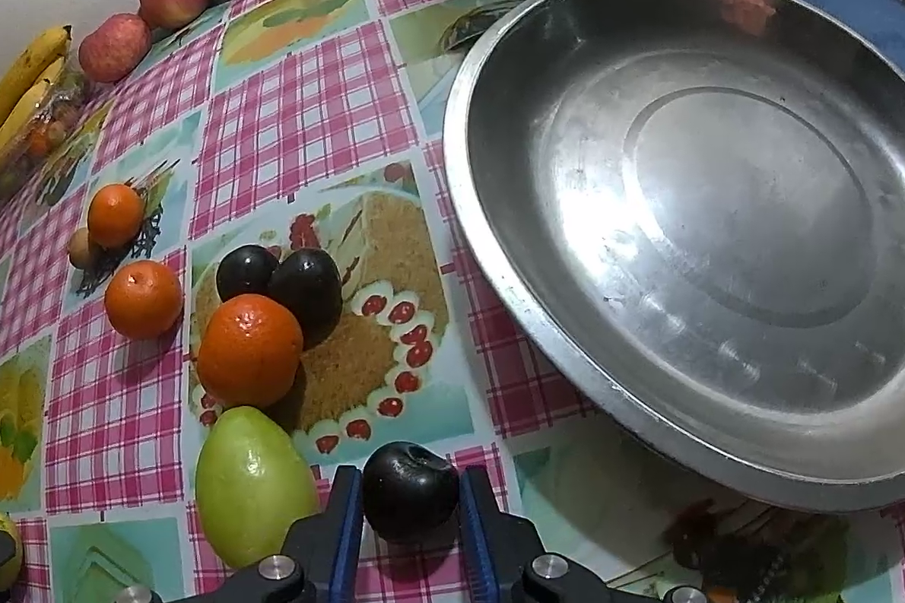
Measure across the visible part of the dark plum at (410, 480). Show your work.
True size ~ 2.8 cm
Endpoints: (410, 442), (410, 544)
Apparent size = 544 - 442 = 102 px
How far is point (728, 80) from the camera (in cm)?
14.4
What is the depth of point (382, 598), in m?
0.130
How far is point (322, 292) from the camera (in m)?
0.159
